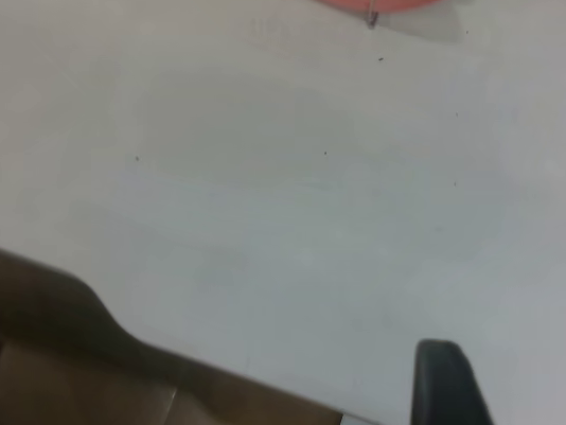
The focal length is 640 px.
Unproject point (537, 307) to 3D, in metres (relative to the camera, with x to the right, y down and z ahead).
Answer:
(0.165, 0.062, 0.418)

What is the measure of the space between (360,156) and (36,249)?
0.725 ft

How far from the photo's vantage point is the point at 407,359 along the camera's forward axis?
40.3cm

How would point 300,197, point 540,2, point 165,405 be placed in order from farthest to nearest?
point 165,405
point 540,2
point 300,197

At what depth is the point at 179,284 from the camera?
0.409 meters

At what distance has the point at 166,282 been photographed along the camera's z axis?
0.409 m

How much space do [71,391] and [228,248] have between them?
3.119ft

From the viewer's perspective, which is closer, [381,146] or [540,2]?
[381,146]

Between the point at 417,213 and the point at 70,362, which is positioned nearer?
the point at 417,213

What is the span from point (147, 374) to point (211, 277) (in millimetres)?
914

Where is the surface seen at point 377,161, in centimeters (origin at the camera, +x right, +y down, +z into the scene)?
(6.5, -3.5, 44.5)

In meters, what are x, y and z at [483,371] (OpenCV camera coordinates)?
(0.126, 0.100, 0.402)

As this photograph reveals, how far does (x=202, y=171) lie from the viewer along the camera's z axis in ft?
1.426

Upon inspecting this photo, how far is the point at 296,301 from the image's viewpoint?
16.15 inches

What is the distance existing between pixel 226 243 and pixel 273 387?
0.096 meters

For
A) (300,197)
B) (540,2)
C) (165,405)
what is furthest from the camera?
(165,405)

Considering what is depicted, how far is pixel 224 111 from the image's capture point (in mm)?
450

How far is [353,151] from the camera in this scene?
0.446m

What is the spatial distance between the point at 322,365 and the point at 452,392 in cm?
30.5

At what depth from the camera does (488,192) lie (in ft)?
1.451

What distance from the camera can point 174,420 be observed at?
4.059ft

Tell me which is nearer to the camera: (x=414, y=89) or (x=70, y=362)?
(x=414, y=89)

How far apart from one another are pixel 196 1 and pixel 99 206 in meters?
0.169
